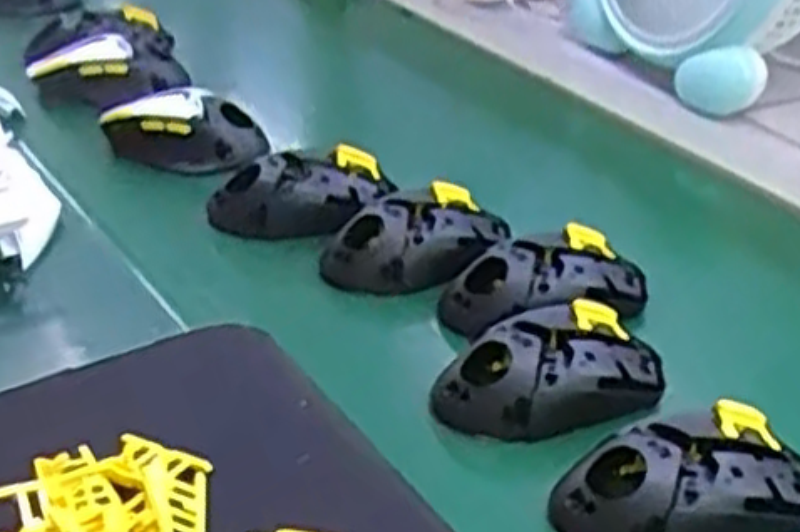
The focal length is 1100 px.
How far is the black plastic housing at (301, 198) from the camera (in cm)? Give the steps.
Edge pixels: (206, 207), (393, 183)
Real size ≈ 11.8 cm
Size in the image = √((393 − 206)² + (207 − 183)²) = 189 px
Distance from the camera = focal length × real size ÷ size in the image = 1100 × 11.8 ÷ 189 = 68.7 cm
